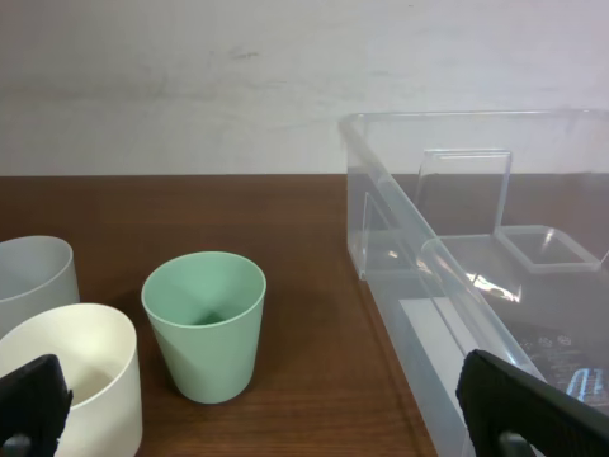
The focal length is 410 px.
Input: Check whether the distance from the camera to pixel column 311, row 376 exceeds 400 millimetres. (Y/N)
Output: N
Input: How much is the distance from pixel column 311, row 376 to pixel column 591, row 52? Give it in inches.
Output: Approx. 22.5 inches
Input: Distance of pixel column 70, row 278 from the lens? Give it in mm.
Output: Approx. 275 millimetres
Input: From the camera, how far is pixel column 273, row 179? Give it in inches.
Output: Approx. 24.2 inches
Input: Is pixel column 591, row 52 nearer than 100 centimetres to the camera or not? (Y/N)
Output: Y
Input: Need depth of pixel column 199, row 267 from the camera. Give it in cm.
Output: Approx. 28.9 centimetres
